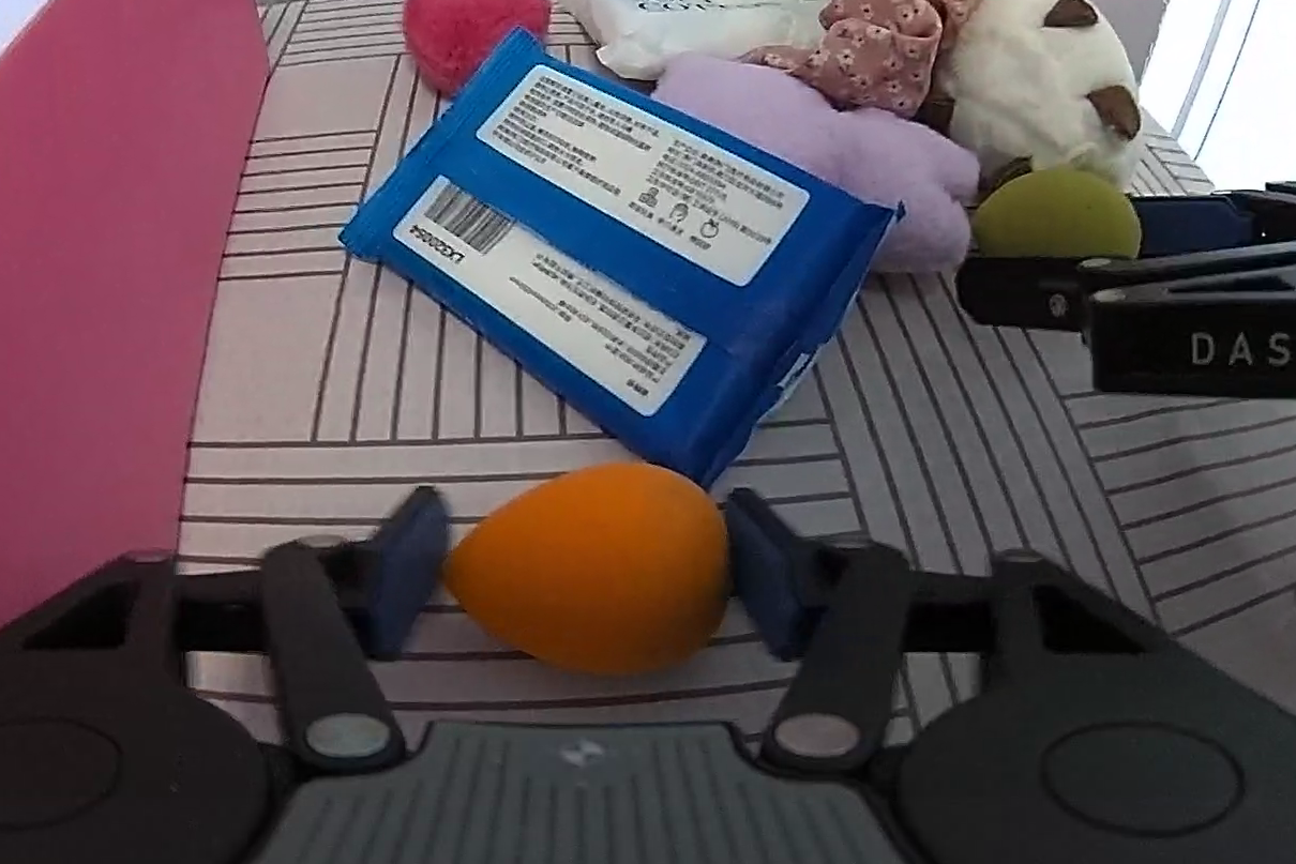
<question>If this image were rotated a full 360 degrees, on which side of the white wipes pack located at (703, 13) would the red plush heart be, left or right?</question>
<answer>Left</answer>
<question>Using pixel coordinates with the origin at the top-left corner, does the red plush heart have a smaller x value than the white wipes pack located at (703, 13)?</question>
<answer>Yes</answer>
